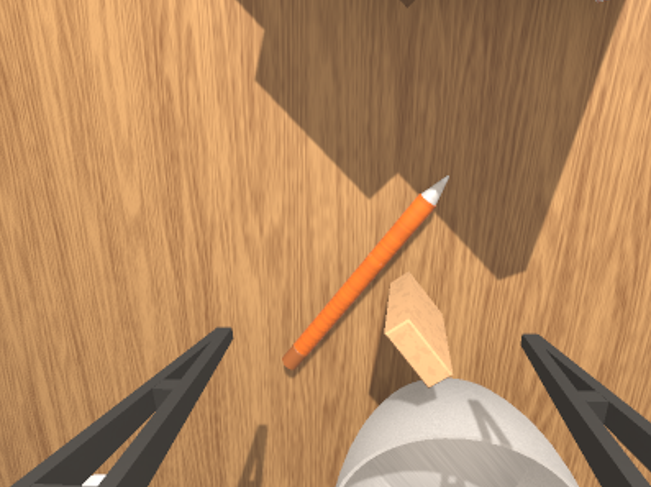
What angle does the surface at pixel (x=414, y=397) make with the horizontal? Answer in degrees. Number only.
74
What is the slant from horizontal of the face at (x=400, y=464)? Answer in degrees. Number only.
0
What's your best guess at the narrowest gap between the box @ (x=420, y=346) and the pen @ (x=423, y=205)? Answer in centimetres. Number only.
1
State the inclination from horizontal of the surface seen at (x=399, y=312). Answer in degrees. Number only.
90
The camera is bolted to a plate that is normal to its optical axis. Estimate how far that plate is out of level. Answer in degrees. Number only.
22
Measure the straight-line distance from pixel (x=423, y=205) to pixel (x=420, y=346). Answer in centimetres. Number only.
6
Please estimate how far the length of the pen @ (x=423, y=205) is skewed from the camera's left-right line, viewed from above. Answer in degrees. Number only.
54
